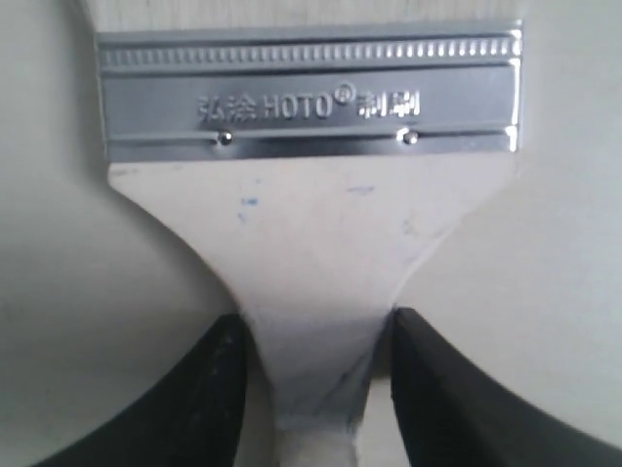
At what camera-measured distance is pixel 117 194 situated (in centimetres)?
11.4

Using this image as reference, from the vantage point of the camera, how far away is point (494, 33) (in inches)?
3.65

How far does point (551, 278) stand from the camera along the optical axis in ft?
0.390

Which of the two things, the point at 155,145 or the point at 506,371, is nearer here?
the point at 155,145

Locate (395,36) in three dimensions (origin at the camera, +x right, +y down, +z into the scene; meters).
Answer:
(0.016, -0.038, 0.091)

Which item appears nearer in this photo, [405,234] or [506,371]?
[405,234]

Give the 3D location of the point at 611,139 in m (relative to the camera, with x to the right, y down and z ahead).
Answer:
(0.070, -0.022, 0.113)

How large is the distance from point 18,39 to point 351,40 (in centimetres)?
7.6

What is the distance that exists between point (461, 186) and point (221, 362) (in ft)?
0.195

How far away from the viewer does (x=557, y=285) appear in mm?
119

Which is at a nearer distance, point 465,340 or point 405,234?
point 405,234

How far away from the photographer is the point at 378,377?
12.0 cm

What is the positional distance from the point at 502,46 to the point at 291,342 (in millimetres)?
74

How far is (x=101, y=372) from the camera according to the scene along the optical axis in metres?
0.123

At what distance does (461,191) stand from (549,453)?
0.166 feet

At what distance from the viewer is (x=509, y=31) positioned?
0.093 meters

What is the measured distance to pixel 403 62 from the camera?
0.302ft

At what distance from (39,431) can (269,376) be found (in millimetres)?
66

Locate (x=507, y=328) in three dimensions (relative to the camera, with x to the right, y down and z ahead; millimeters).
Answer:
(49, 24, 121)

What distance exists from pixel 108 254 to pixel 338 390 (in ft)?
0.206

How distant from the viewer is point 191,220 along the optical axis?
9.9 centimetres
